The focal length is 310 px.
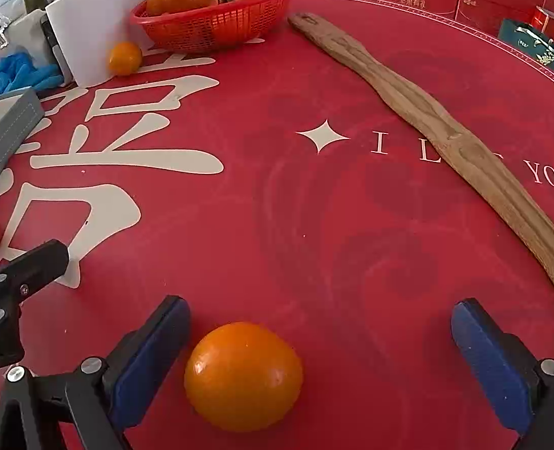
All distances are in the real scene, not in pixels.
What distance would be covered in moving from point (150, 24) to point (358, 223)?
0.742ft

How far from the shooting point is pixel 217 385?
0.078 metres

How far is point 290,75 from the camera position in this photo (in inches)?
8.32

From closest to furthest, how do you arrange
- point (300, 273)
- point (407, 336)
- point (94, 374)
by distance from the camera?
point (94, 374)
point (407, 336)
point (300, 273)

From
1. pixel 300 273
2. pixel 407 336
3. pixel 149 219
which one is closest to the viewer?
pixel 407 336

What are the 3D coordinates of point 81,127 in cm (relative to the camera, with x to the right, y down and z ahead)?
(-16.4, -7.6, 21.2)

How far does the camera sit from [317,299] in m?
0.119

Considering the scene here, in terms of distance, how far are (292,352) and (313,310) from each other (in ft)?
0.099

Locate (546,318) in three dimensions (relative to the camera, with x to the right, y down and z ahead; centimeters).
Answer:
(11.6, 4.4, 9.6)

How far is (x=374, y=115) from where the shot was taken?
177 millimetres

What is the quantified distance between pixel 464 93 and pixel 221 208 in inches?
7.50

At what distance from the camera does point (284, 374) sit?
0.266ft

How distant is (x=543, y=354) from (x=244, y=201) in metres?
0.156

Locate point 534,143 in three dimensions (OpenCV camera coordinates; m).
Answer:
(0.173, -0.055, 0.154)

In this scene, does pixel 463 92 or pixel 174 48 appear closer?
pixel 463 92

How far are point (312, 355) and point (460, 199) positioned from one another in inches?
4.07

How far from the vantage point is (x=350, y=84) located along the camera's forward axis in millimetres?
199

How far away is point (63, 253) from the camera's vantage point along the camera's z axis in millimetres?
134

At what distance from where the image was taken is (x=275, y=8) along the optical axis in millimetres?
224

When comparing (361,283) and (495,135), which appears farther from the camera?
(495,135)

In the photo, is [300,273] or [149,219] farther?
[149,219]

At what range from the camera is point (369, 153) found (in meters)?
0.159

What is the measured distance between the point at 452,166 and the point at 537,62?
0.849ft
